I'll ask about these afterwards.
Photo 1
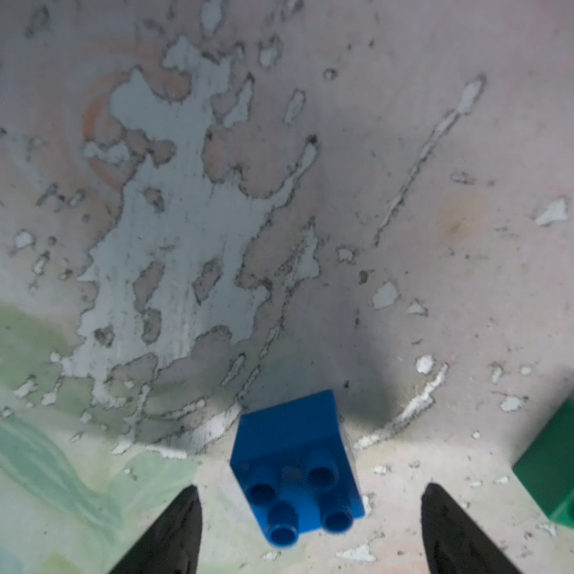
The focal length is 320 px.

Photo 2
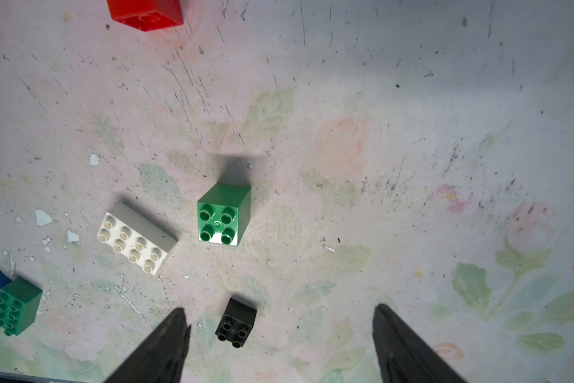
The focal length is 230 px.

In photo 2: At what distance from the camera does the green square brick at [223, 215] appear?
Maybe 0.169 meters.

